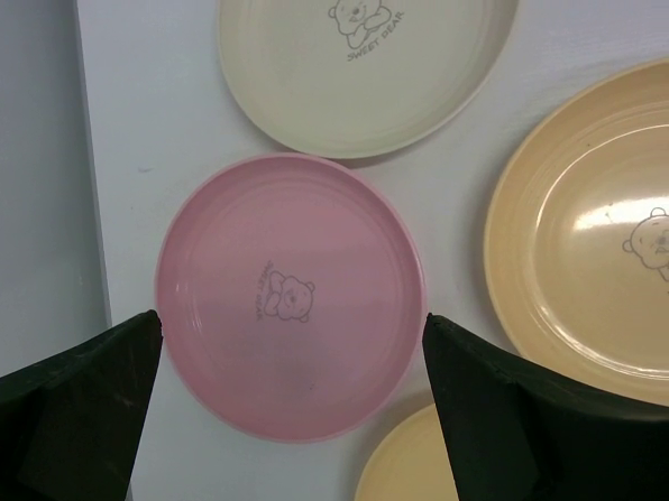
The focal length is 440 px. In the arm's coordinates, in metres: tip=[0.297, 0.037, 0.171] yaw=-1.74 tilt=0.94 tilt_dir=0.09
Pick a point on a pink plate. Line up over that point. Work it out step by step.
Pink plate: at (287, 297)
Spot straight below the gripper: (379, 302)
Gap right in the picture ≈ -0.066 m
Gap up in the picture ≈ 0.003 m
Picture right, in the arm's axes = (cos(yaw), sin(yaw)) = (cos(-1.74), sin(-1.74)) = (-0.168, -0.986)
Picture up, in the arm's axes = (-sin(yaw), cos(yaw)) = (0.986, -0.168)
Move = gap right × picture right + gap up × picture up = -0.066 × (-0.168, -0.986) + 0.003 × (0.986, -0.168) = (0.014, 0.065) m
New position = tip + move = (0.297, 0.037) + (0.014, 0.065) = (0.311, 0.102) m
Distance to move = √(0.014² + 0.065²) = 0.066 m
Lined up to begin with (within 0.02 m)? 0.066 ≥ 0.02, so no
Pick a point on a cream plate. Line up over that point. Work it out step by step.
Cream plate: at (366, 67)
Spot straight below the gripper: (379, 302)
Gap right in the picture ≈ -0.006 m
Gap up in the picture ≈ 0.158 m
Picture right, in the arm's axes = (cos(yaw), sin(yaw)) = (cos(-1.74), sin(-1.74)) = (-0.168, -0.986)
Picture up, in the arm's axes = (-sin(yaw), cos(yaw)) = (0.986, -0.168)
Move = gap right × picture right + gap up × picture up = -0.006 × (-0.168, -0.986) + 0.158 × (0.986, -0.168) = (0.157, -0.021) m
New position = tip + move = (0.297, 0.037) + (0.157, -0.021) = (0.454, 0.016) m
Distance to move = √(0.157² + (-0.021)²) = 0.158 m
Lined up to begin with (within 0.02 m)? 0.158 ≥ 0.02, so no
